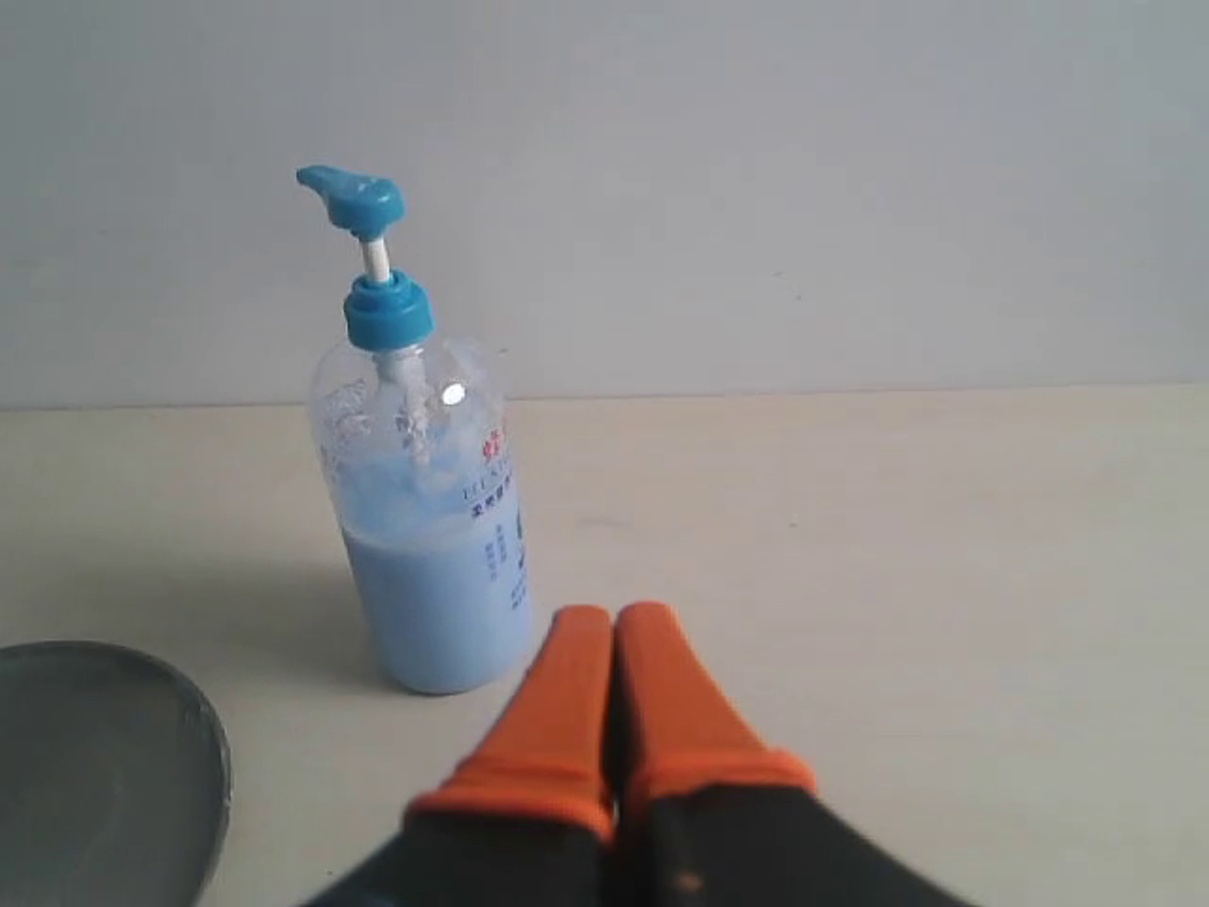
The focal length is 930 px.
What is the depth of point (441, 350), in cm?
40.7
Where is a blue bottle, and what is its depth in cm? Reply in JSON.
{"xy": [425, 507], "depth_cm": 41.3}
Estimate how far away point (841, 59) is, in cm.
54.4
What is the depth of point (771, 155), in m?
0.581
